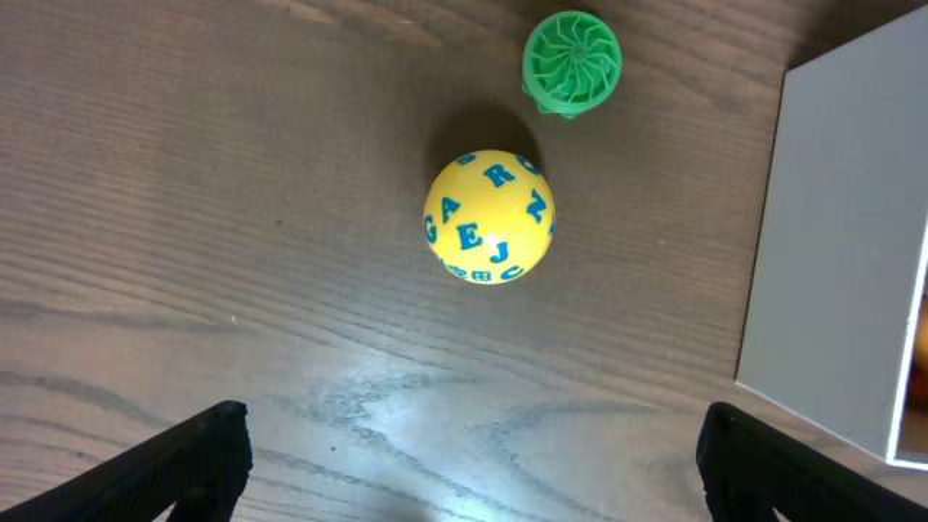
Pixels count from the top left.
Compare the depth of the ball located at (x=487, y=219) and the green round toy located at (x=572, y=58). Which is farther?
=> The green round toy is more distant.
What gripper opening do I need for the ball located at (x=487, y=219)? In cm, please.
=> I'd estimate 6.1 centimetres.
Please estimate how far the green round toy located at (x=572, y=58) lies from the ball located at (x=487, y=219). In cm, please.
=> It's about 10.3 centimetres.
